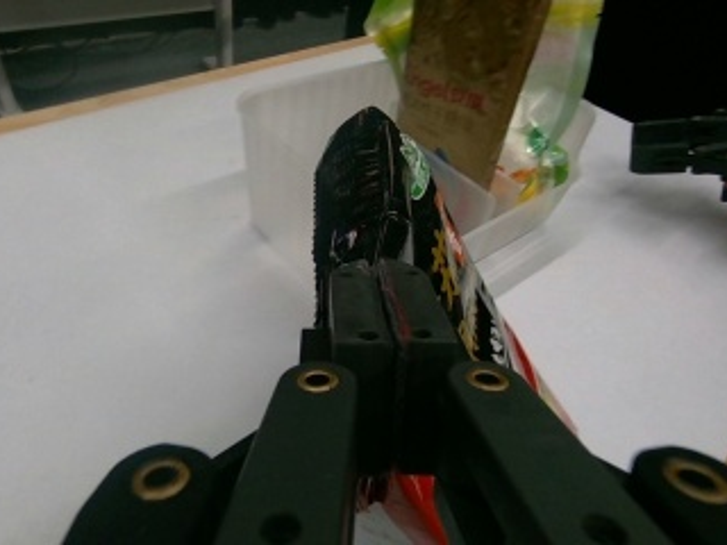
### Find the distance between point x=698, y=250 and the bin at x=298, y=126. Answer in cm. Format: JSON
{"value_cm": 34.5}

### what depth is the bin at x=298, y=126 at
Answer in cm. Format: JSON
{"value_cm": 33.8}

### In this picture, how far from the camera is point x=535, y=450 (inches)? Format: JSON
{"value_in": 2.3}

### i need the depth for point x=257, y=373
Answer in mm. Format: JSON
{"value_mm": 267}

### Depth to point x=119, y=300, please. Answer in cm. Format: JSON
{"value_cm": 28.2}

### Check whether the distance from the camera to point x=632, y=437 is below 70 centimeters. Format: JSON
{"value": true}

